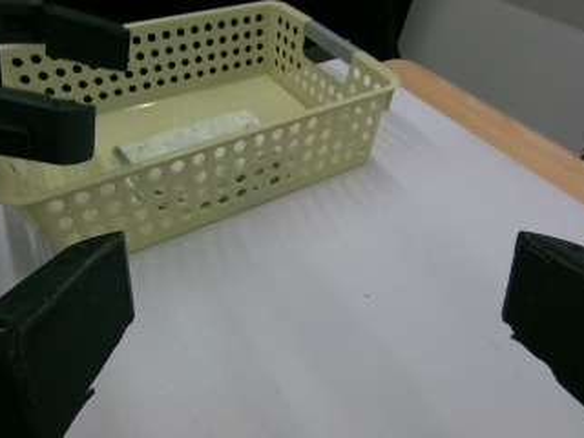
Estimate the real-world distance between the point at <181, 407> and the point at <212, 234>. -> 12.9 cm
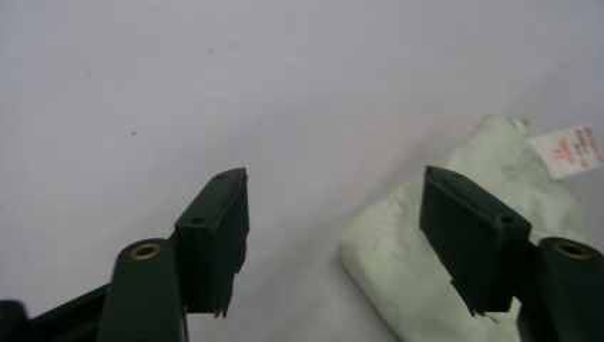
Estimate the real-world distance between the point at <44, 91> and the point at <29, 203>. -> 8.3 cm
